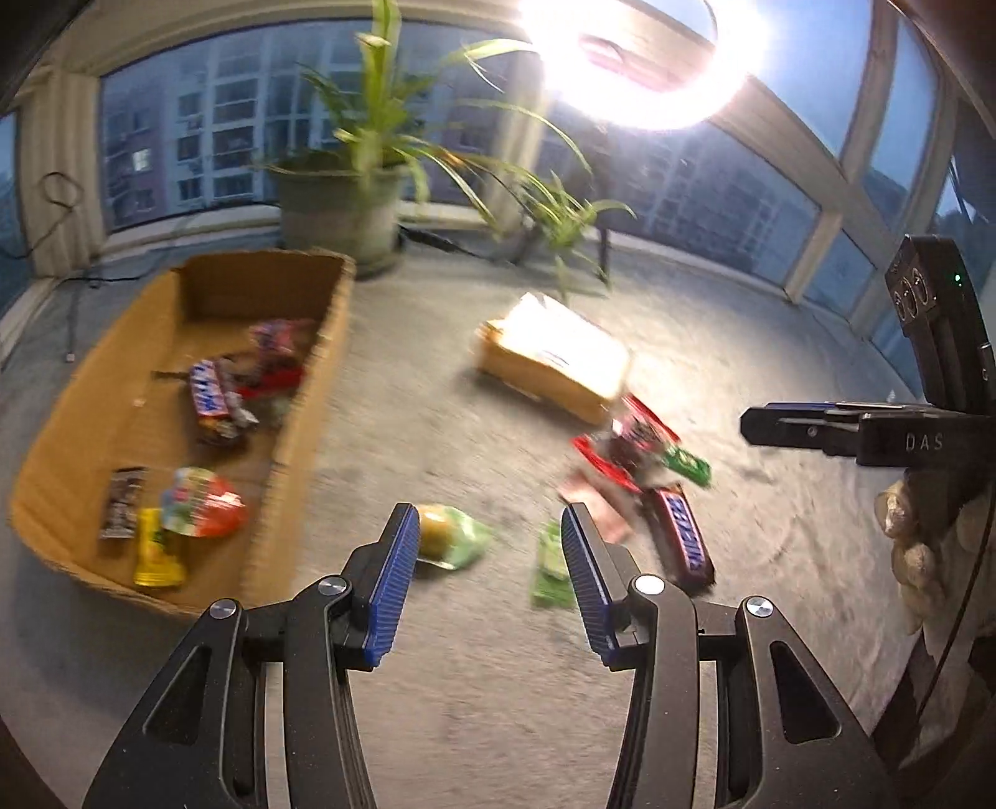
A puck slides from the large potted plant at 340,195 horizontally toward the right border of the image. Will it go over the image's central vertical line? yes
Suppose a toss meant for the smaller plant at 561,217 hit the large potted plant at 340,195 instead. Did it go wide to the left or right of the target, as seen by the camera? left
